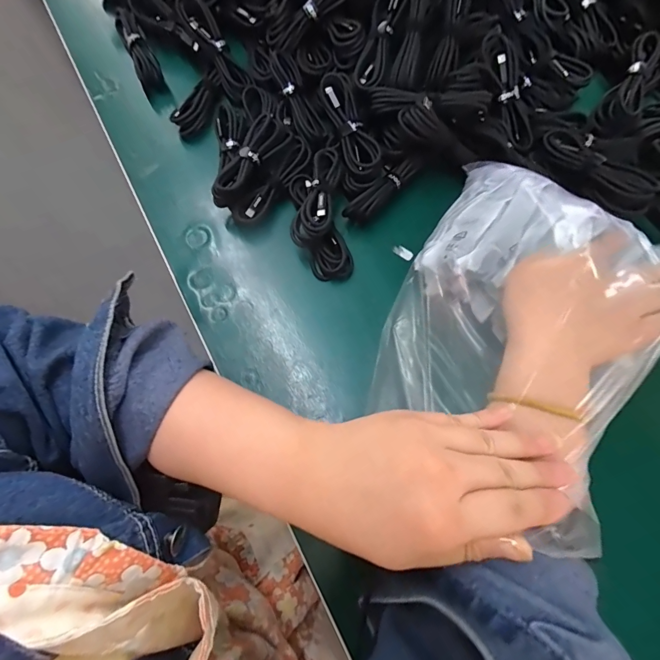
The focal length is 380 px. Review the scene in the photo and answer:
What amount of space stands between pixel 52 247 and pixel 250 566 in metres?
1.82

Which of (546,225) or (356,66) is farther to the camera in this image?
(356,66)

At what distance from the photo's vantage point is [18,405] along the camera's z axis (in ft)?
0.68

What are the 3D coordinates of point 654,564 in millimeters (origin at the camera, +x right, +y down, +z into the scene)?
(389, 280, 452)

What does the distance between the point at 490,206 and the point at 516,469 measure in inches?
8.99

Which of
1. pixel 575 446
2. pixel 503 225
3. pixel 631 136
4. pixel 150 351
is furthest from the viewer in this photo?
pixel 631 136

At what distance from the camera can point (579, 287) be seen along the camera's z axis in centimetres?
25.8

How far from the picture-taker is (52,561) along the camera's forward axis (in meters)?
0.17

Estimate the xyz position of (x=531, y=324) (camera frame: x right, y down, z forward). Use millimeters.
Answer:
(135, -4, 254)

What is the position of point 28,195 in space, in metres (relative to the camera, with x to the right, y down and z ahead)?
(-1.211, -0.540, 1.516)

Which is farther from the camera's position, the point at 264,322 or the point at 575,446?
the point at 264,322

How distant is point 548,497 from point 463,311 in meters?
0.19

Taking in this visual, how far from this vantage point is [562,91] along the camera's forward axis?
1.404 feet

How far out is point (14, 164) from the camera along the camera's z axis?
4.705 ft

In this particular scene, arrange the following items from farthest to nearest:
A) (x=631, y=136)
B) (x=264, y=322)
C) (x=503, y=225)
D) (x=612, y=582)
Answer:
1. (x=612, y=582)
2. (x=631, y=136)
3. (x=264, y=322)
4. (x=503, y=225)

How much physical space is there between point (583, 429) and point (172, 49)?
1.853ft

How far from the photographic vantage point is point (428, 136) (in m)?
0.36

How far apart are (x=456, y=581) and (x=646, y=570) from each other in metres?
0.45

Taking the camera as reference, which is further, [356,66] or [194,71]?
[194,71]

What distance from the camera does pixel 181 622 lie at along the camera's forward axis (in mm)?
197

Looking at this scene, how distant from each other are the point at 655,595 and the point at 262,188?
0.62 m

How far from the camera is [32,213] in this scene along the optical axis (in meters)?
1.55

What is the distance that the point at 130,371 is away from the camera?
22.0cm
